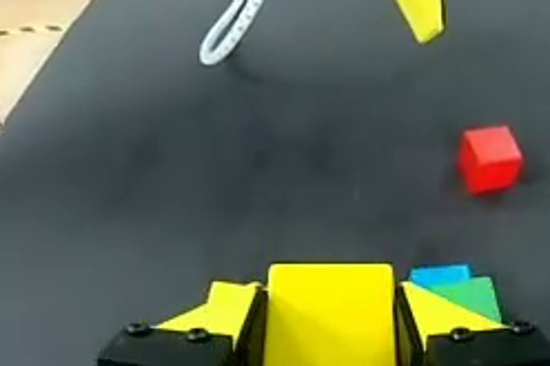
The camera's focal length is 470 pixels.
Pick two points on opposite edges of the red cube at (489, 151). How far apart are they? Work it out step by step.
Actual size ~ 3.9 cm
Edges: (487, 129), (494, 189)
Size in the image = sqrt((494 - 487)**2 + (189 - 129)**2) = 60 px
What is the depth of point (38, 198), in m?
0.282
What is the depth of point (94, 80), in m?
0.378
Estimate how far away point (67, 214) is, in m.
0.274
